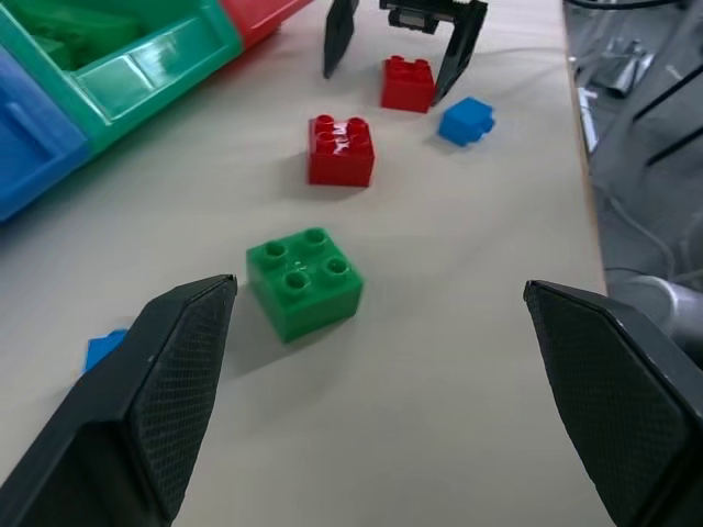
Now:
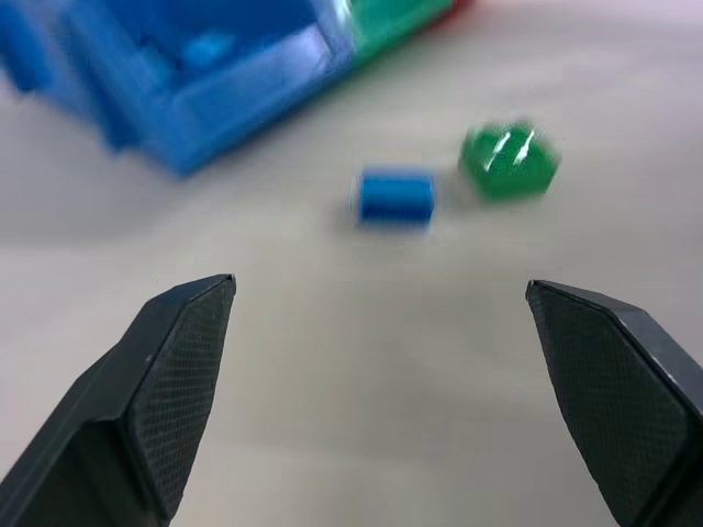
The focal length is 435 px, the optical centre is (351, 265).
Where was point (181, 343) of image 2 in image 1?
on the gripper
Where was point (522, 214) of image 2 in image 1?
[310, 363]
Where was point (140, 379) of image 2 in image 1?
on the gripper
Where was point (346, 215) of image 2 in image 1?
hidden
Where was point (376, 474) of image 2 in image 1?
out of view
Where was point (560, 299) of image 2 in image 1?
on the gripper
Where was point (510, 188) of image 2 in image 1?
[294, 325]
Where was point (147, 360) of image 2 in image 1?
on the gripper
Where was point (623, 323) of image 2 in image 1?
on the gripper
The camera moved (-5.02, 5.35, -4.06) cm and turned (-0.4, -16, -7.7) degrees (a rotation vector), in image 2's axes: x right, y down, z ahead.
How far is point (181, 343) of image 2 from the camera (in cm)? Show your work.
In image 1: it moves with the camera, so can't triangulate
Depth ≈ 7.0 cm
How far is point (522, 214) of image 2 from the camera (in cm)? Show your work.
In image 1: (310, 363)
Lens distortion: small
With the camera's turn undone = (310, 363) rotated by (0.4, 16, 7.7) degrees = (419, 362)
Disparity in y = 362 - 214 = 148 px
Pixels from centre = 362 - 265 = 97 px
Depth = (focal length · move down - pixels from centre · move ahead) / disparity = (435 · 5.35 - 97 · (-4.06)) / 148 = (2327.25 - (-393.82)) / 148 = 2721.07 / 148 = 18.4 cm
